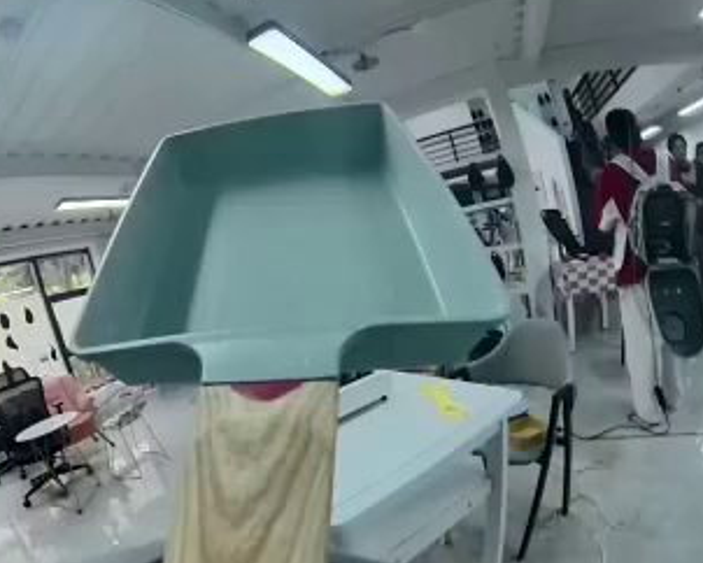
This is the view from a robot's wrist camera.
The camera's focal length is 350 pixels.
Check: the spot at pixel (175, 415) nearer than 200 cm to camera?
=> Nope.
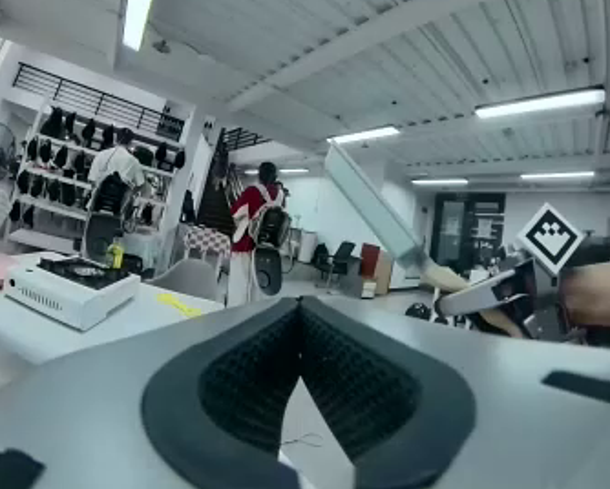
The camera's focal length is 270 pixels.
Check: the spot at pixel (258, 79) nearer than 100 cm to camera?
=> Nope.
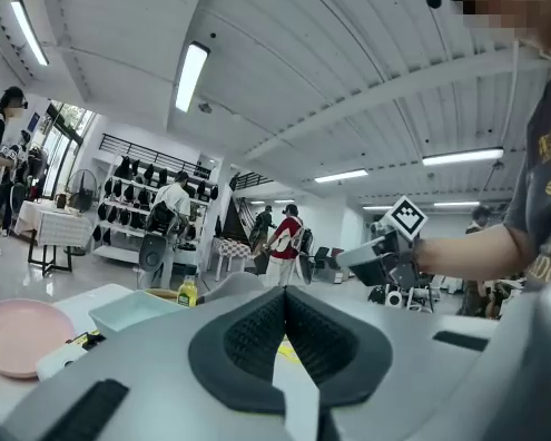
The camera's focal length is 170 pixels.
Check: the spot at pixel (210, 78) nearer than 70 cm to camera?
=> Nope.
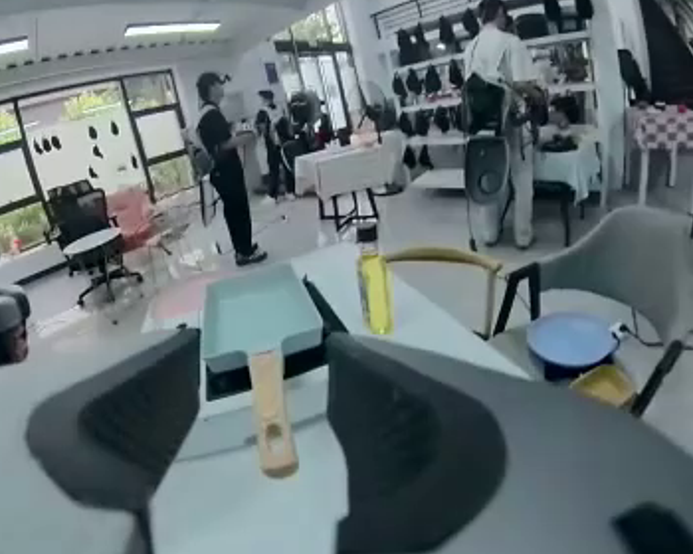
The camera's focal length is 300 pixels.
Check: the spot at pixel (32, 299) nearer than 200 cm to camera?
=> Nope.
